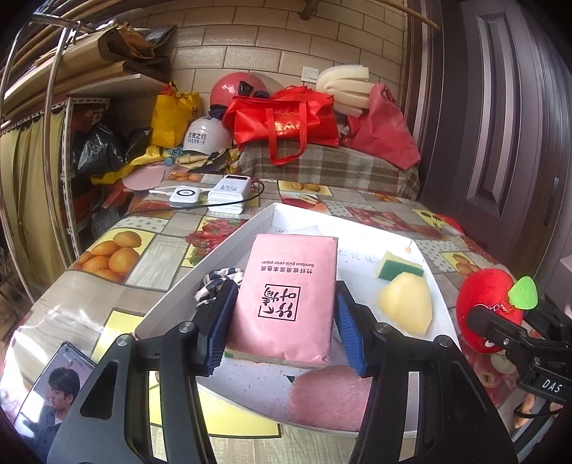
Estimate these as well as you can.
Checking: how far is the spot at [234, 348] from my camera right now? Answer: 8.9 centimetres
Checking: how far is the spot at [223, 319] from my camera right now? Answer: 8.8 centimetres
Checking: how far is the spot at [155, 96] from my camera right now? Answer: 79.9 centimetres
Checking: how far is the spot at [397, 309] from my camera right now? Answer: 17.5 centimetres
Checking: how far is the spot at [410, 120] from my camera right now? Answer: 83.3 centimetres
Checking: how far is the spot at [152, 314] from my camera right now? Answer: 13.4 centimetres
